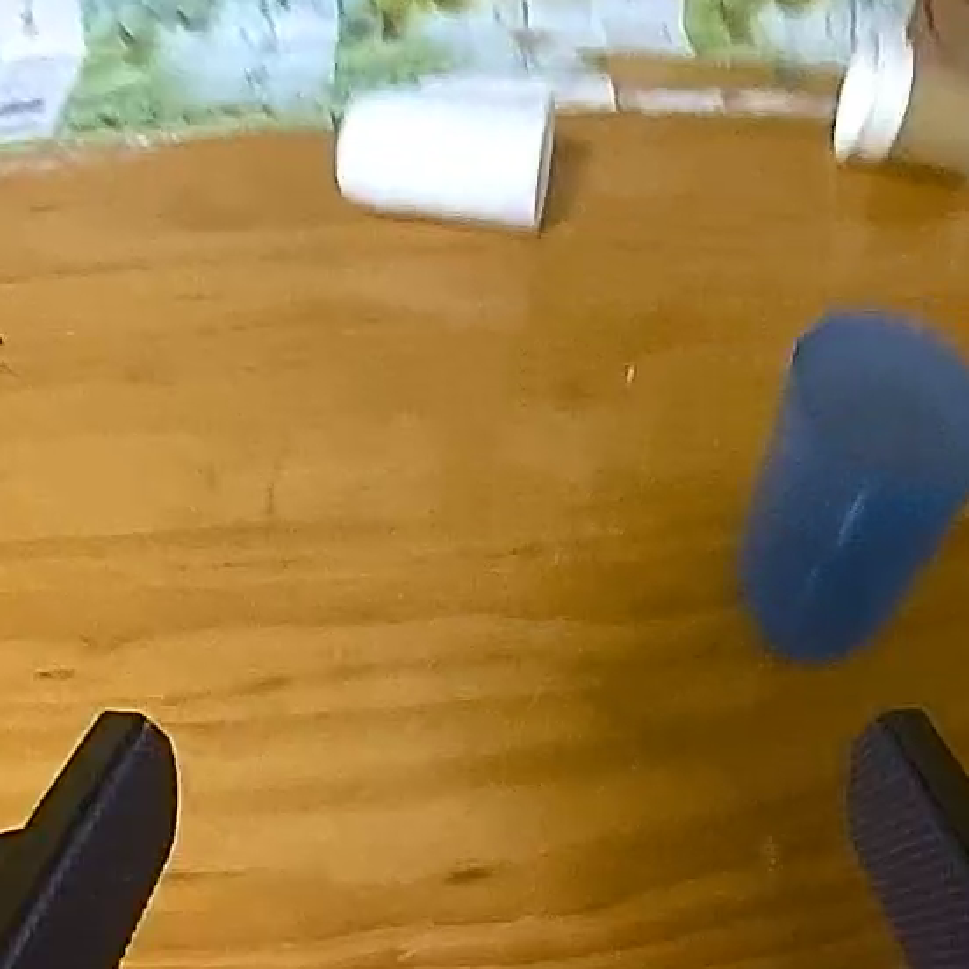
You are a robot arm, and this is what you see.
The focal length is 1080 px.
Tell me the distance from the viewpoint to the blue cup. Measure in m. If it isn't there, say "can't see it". 0.270
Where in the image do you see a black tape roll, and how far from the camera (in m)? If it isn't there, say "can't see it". can't see it
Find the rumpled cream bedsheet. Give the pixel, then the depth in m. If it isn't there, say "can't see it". can't see it
